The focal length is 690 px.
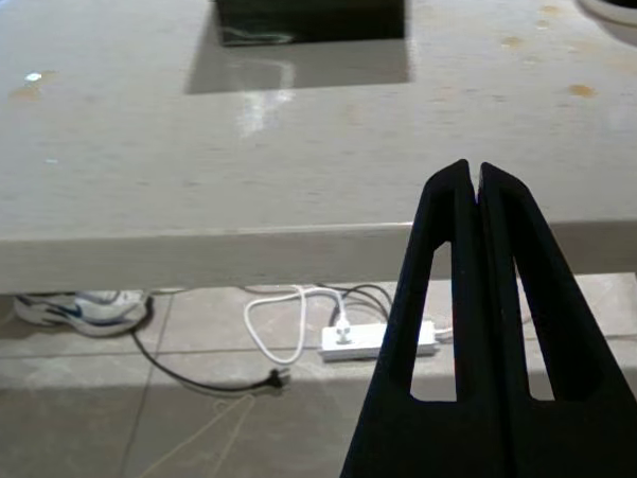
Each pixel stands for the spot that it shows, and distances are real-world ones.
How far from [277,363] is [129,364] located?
11.55 inches

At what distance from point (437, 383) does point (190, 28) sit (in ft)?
2.948

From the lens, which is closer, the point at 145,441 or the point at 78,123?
the point at 78,123

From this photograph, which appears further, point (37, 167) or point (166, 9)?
point (166, 9)

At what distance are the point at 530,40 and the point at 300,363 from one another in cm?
99.0

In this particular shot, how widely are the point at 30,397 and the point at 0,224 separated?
1.131 m

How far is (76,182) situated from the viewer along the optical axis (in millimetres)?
397

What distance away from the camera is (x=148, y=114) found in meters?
0.442

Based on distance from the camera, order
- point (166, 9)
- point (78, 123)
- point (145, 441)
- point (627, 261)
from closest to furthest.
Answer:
1. point (627, 261)
2. point (78, 123)
3. point (166, 9)
4. point (145, 441)

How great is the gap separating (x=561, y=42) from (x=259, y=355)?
3.412 ft

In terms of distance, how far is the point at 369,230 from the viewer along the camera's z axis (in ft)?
1.142

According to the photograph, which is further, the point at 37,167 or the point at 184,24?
the point at 184,24

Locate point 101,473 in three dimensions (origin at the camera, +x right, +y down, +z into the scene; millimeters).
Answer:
(-376, 408, 1259)

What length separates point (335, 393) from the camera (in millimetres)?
1309

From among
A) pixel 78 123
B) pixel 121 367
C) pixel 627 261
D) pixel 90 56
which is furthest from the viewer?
pixel 121 367

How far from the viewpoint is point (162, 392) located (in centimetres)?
136.5

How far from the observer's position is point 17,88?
48.1 cm

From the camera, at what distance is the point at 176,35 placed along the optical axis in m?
0.521

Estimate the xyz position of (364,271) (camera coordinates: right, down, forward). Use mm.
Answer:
(23, 18, 363)

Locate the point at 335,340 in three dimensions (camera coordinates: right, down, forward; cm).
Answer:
(3.2, 20.2, 136.9)

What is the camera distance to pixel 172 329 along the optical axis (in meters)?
1.477

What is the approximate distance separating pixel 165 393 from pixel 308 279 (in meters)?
1.067

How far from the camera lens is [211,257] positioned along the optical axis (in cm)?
36.3
